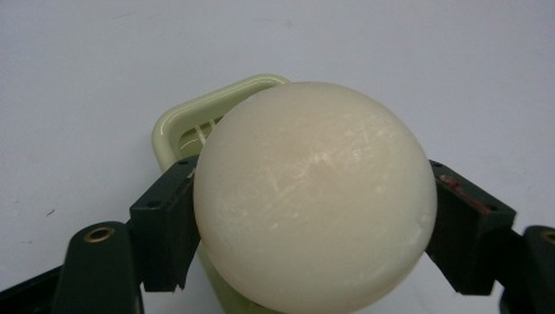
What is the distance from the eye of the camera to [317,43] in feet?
0.737

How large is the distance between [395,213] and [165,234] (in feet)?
0.178

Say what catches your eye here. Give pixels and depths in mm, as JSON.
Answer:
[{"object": "rounded square tray", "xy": [172, 128], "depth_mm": 148}]

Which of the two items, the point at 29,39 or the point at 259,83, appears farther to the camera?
the point at 29,39

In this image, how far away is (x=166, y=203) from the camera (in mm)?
68

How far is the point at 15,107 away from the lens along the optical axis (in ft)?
0.593

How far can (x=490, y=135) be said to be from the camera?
0.199 m

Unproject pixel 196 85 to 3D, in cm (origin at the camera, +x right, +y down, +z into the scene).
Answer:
(-5.7, -5.0, 19.9)

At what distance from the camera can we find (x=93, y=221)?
15.5 cm

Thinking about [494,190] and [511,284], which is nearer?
[511,284]

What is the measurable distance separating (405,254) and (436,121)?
0.166 metres

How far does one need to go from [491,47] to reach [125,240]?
300 millimetres

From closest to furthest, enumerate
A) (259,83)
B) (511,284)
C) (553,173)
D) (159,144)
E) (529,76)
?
(511,284) < (159,144) < (259,83) < (553,173) < (529,76)

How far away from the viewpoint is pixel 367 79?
0.212 m

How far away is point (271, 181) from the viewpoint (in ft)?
0.226

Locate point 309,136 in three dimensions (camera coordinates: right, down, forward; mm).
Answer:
(8, -5, 72)

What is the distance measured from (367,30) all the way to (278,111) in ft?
0.652

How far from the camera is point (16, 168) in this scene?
0.539 ft
